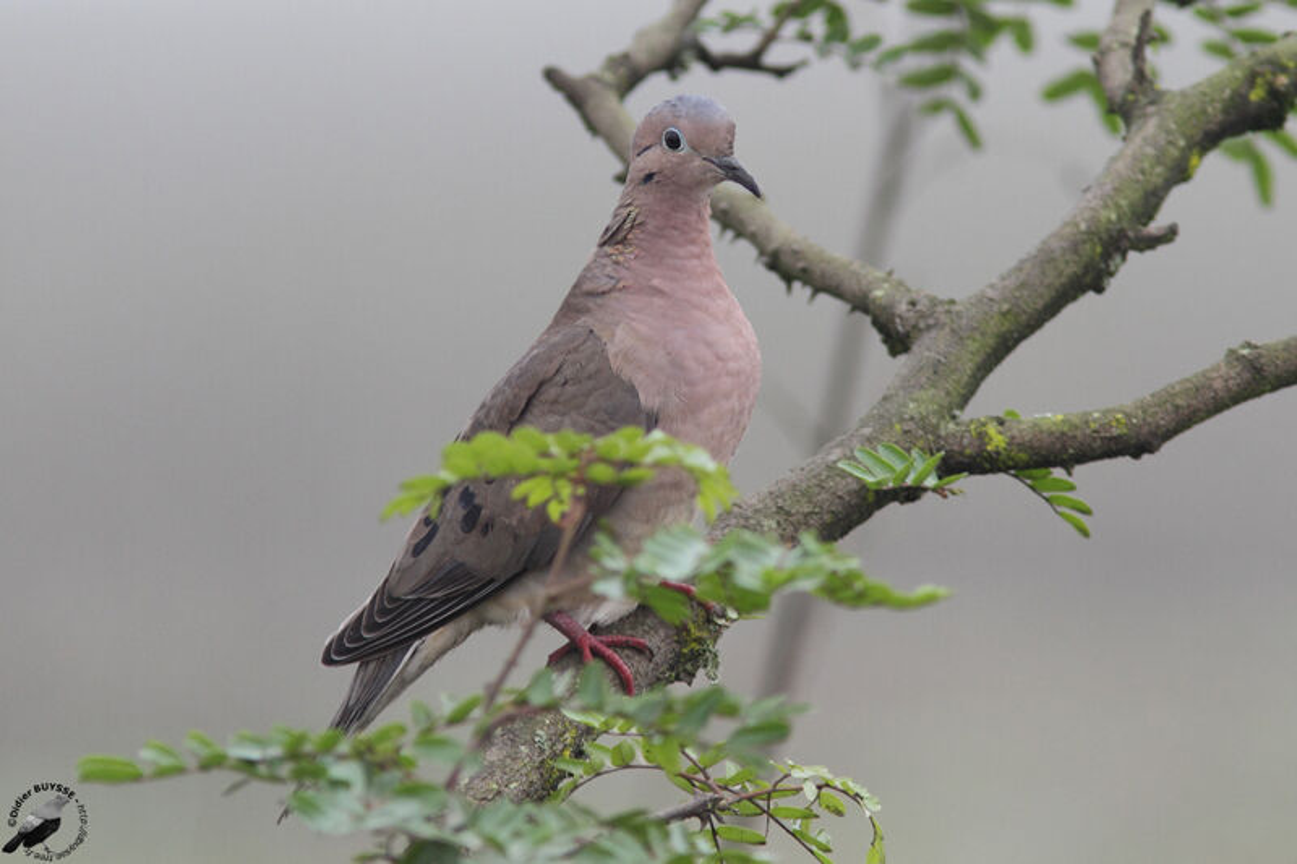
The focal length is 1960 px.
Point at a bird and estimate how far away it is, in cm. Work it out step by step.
Location: (595, 388)
Edges: (362, 728), (731, 120)
Span in pixels = √((731 − 362)² + (728 − 120)²) = 711 px
Actual span ≈ 22.0 cm
Distance from the camera = focal length × actual span ÷ span in pixels = 1960 × 22.0 ÷ 711 = 60.6 cm
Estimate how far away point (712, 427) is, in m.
0.604
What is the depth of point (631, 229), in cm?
63.2
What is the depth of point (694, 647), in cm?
57.9
